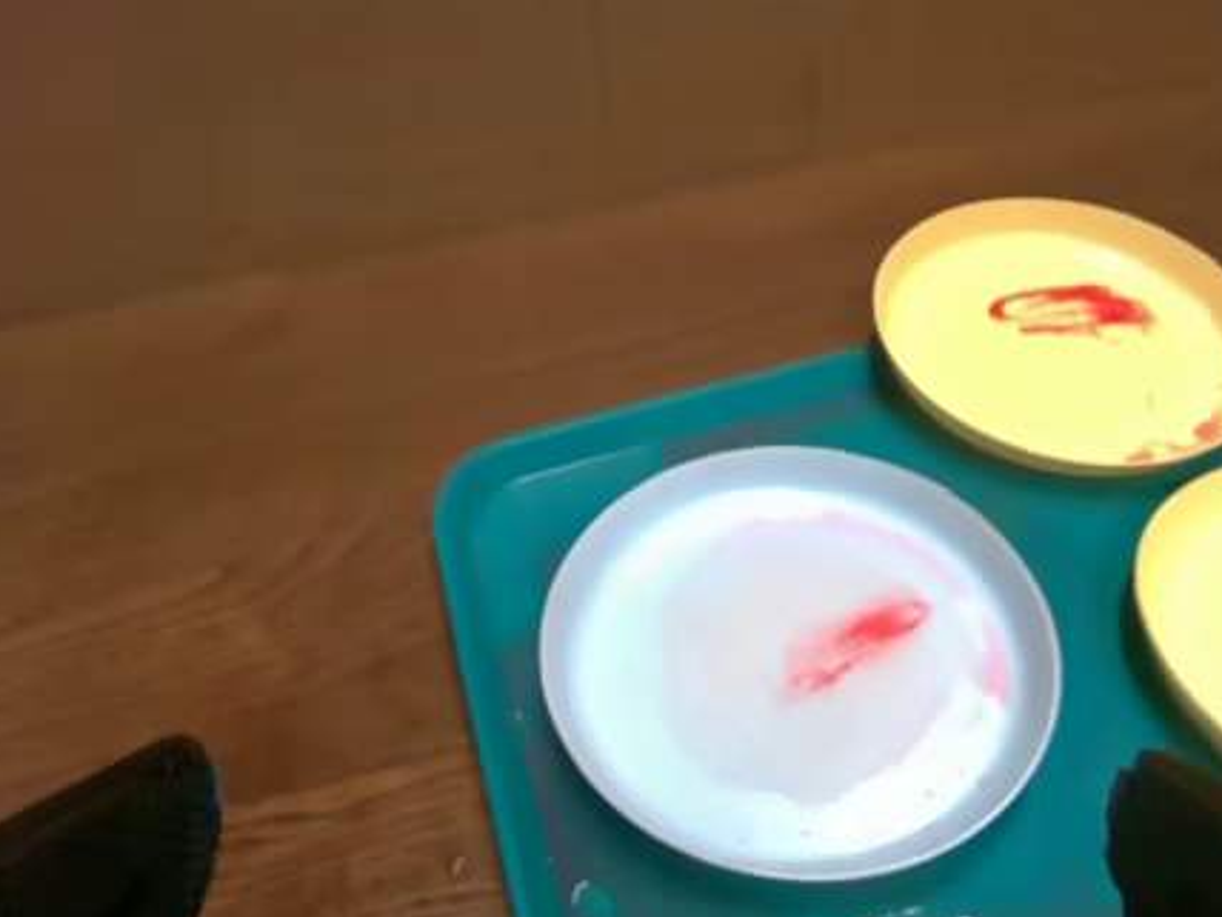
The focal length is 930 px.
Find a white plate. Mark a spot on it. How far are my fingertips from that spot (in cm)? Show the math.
Where the fingertips would meet: at (653, 790), depth ≈ 9.5 cm
White plate: at (803, 661), depth ≈ 34.6 cm
Forward = object depth - fingertip depth = 34.6 - 9.5 = 25.1 cm
Right of the fingertips ≈ 5.3 cm
Down from the fingertips ≈ 4.0 cm
Total distance = √(forward² + right² + down²) = √(25.1² + 5.3² + 4.0²) = 26.0 cm
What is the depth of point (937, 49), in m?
0.63
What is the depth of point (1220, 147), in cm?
63.2
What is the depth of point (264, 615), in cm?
38.3
